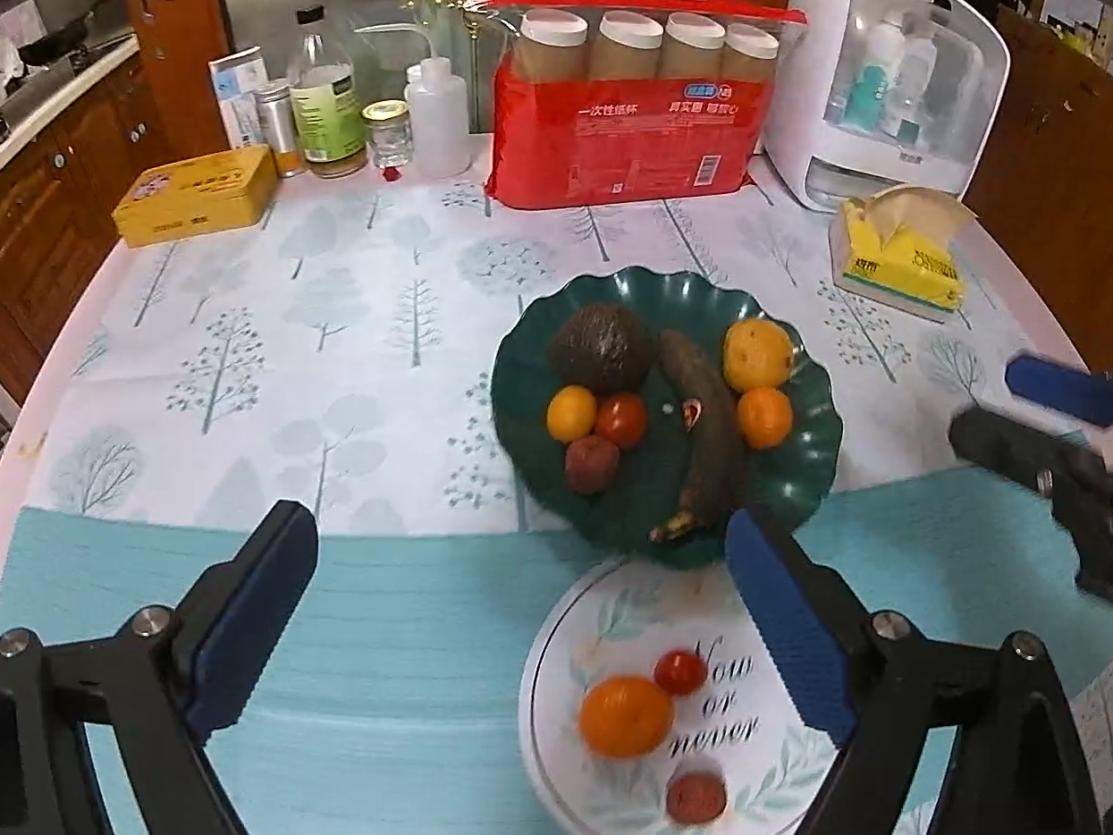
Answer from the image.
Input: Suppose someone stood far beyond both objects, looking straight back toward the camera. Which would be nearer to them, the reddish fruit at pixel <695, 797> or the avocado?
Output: The avocado.
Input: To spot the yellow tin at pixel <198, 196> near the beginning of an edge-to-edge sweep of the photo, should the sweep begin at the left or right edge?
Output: Left.
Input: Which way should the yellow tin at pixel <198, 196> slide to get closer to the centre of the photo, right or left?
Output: Right.
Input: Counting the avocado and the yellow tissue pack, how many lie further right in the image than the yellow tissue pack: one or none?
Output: None.
